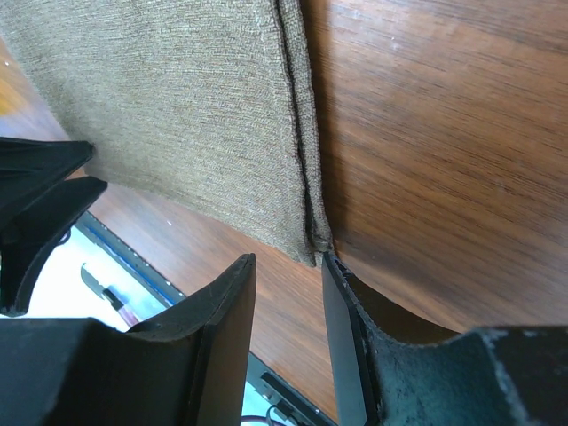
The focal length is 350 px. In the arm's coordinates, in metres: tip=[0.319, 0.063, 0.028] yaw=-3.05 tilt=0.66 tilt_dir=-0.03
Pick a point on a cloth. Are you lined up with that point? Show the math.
Cloth: at (188, 93)
Going straight down, the gripper lands at: (302, 245)
Offset right in the picture ≈ -0.067 m
Offset up in the picture ≈ 0.048 m
Picture right, in the arm's axes = (cos(yaw), sin(yaw)) = (cos(-3.05), sin(-3.05)) = (-0.996, -0.091)
Picture up, in the arm's axes = (-sin(yaw), cos(yaw)) = (0.091, -0.996)
Move = offset right × picture right + offset up × picture up = -0.067 × (-0.996, -0.091) + 0.048 × (0.091, -0.996) = (0.071, -0.042) m
Goal = tip + move = (0.319, 0.063) + (0.071, -0.042) = (0.390, 0.021) m
Length of the move = √(0.071² + (-0.042)²) = 0.082 m
Lined up (within 0.02 m)? 0.082 ≥ 0.02, so no
